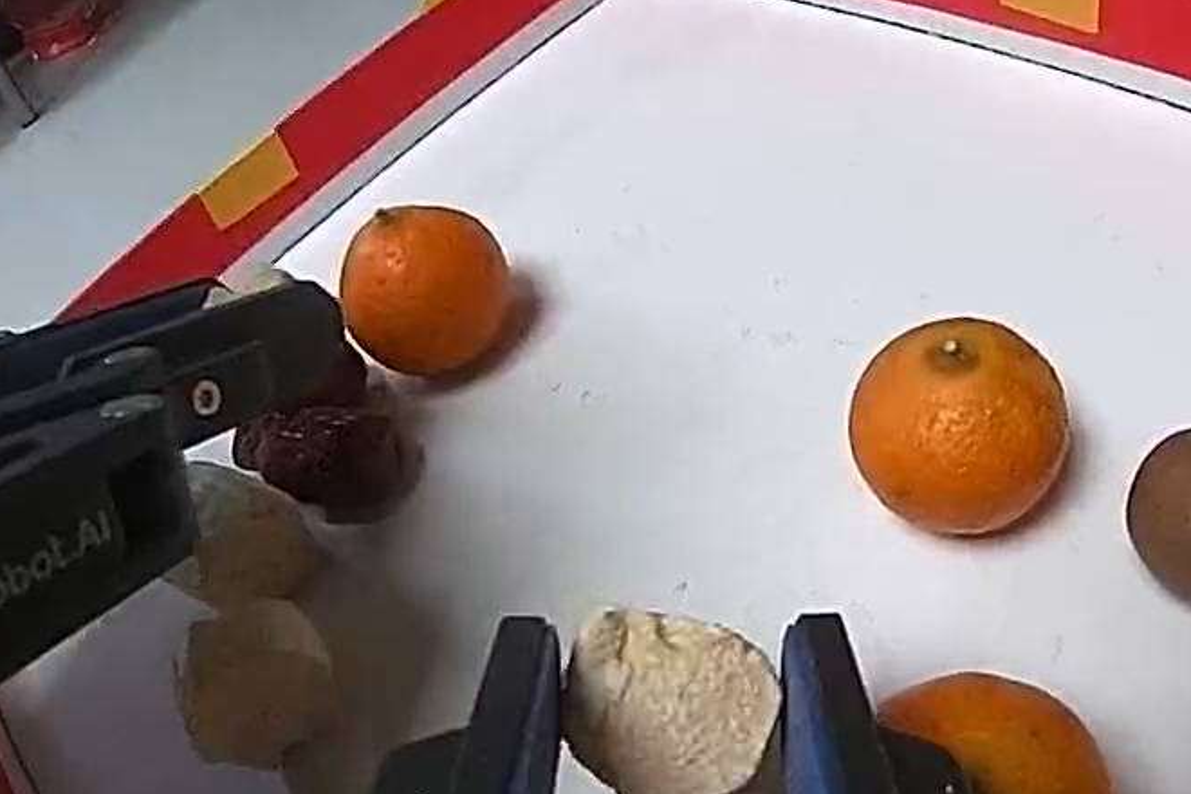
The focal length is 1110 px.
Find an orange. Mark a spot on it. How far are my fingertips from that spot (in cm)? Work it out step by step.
Where the fingertips would meet: at (671, 680), depth ≈ 12.9 cm
Orange: at (960, 410), depth ≈ 14.6 cm
Ahead = object depth − fingertip depth = 14.6 − 12.9 = 1.7 cm
Right of the fingertips ≈ 3.9 cm
Down from the fingertips ≈ -3.2 cm
Distance = √(ahead² + right² + down²) = √(1.7² + 3.9² + (-3.2)²) = 5.3 cm
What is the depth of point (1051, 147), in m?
0.214
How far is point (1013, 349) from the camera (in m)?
0.150
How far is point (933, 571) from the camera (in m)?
0.160
